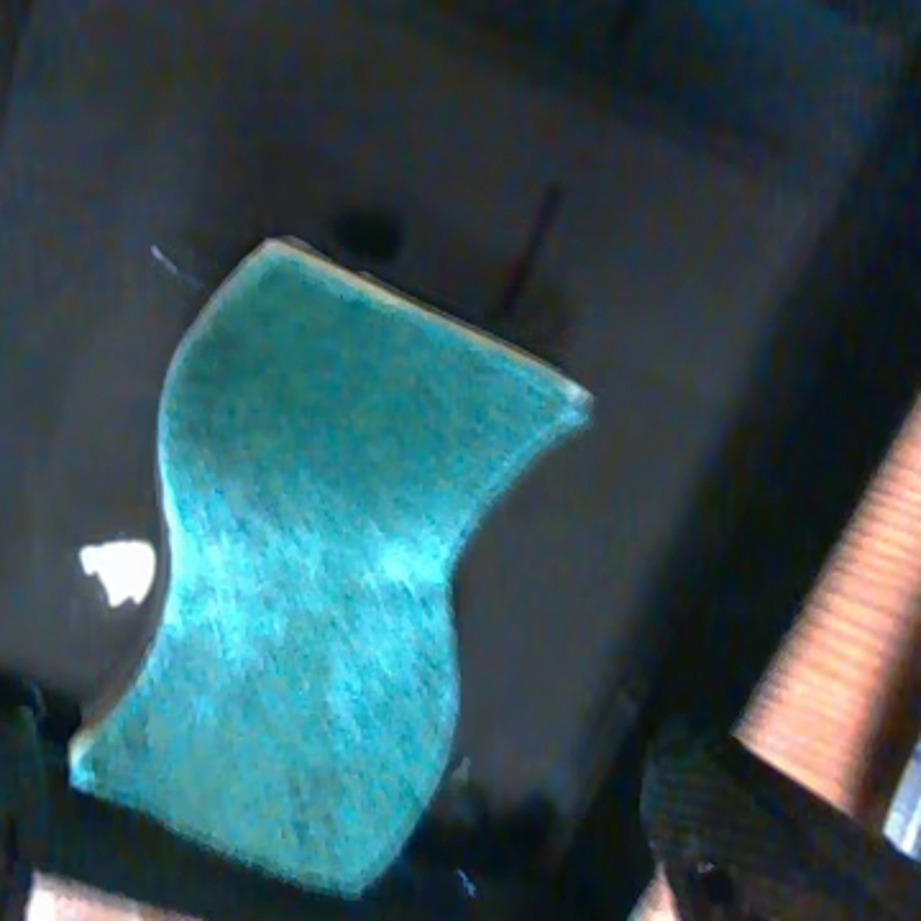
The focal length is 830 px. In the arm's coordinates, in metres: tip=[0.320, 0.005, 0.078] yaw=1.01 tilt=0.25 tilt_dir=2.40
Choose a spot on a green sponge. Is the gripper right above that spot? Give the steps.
Green sponge: pixel (354, 418)
Going straight down, the gripper lands at: (326, 573)
Offset right in the picture ~ 0.004 m
Offset up in the picture ~ 0.029 m
Picture right, in the arm's axes = (cos(yaw), sin(yaw)) = (cos(1.01), sin(1.01)) = (0.532, 0.847)
Picture up, in the arm's axes = (-sin(yaw), cos(yaw)) = (-0.847, 0.532)
Move = offset right * picture right + offset up * picture up = 0.004 * (0.532, 0.847) + 0.029 * (-0.847, 0.532) = (-0.022, 0.019) m
Goal = tip + move = (0.320, 0.005) + (-0.022, 0.019) = (0.298, 0.024) m
Length of the move = sqrt((-0.022)**2 + 0.019**2) = 0.029 m
Lined up (within 0.02 m)? 0.029 >= 0.02, so no
